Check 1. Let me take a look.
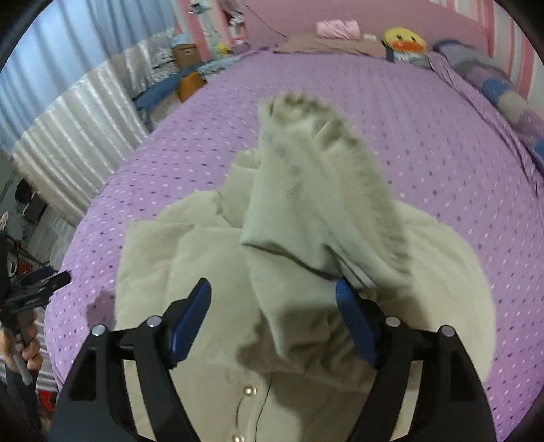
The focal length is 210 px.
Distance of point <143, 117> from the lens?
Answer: 46.4 inches
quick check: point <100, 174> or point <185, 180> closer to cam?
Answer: point <185, 180>
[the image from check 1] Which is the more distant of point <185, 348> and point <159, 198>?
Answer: point <159, 198>
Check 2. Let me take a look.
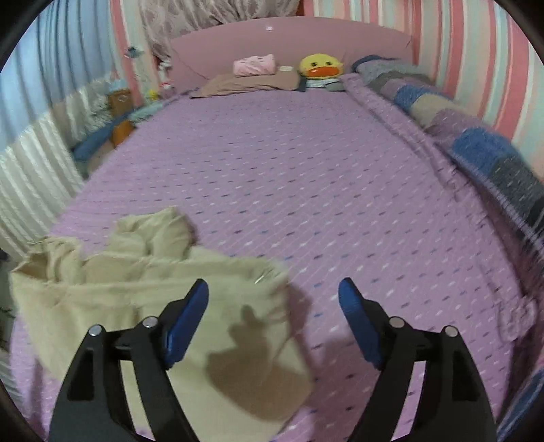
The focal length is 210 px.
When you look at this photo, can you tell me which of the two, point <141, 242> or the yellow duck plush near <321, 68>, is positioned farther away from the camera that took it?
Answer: the yellow duck plush near <321, 68>
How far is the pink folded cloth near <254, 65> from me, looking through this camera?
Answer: 42.5 inches
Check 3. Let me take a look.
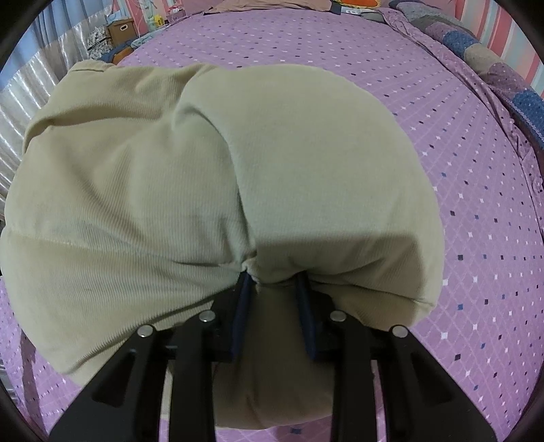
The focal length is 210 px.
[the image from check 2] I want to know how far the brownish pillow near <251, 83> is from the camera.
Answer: 42.4 inches
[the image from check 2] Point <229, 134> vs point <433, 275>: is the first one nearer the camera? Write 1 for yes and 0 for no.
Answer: 0
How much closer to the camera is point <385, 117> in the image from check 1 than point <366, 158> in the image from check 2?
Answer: 3.4 inches
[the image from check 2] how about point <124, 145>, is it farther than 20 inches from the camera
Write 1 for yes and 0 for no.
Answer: 1
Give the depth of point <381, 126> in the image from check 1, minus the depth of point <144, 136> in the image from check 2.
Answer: -15.4 inches
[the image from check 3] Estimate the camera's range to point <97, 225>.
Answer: 3.5 inches
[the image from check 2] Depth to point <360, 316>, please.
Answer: 3.2 inches
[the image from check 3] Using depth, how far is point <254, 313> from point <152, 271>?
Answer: 2.3 inches
